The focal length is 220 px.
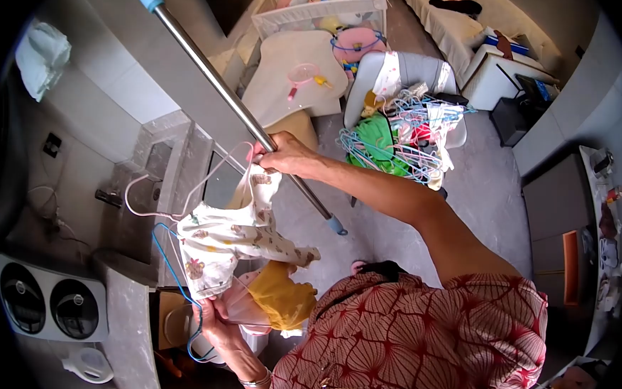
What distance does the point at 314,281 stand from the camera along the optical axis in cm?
127.9

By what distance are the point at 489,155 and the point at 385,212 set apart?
1535 mm

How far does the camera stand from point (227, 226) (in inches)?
12.79

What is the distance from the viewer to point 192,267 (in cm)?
27.4

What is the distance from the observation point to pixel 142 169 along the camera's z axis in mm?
812

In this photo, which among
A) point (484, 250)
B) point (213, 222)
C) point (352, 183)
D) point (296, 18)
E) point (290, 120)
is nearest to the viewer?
point (484, 250)

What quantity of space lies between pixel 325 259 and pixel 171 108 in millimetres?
1189

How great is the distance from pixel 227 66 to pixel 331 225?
1.428 m

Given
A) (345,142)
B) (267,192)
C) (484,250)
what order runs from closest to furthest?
1. (484,250)
2. (267,192)
3. (345,142)

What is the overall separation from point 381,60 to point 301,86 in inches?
23.63

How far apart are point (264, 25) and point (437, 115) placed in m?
1.698

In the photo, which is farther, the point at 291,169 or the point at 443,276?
the point at 291,169

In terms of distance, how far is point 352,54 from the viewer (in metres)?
1.287

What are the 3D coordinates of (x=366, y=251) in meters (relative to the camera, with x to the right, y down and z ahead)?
(0.335, 0.345, 1.259)

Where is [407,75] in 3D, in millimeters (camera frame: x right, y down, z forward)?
(428, -534, 801)

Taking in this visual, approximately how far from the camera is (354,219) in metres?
1.324

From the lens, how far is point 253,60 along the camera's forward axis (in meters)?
1.690

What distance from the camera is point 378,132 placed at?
803 mm

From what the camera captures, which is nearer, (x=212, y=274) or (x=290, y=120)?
(x=212, y=274)

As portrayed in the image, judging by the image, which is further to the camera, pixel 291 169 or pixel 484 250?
pixel 291 169

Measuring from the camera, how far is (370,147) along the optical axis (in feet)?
2.677

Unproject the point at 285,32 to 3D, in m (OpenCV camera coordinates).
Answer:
(-0.243, -1.442, 1.550)

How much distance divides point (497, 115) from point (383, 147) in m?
1.267
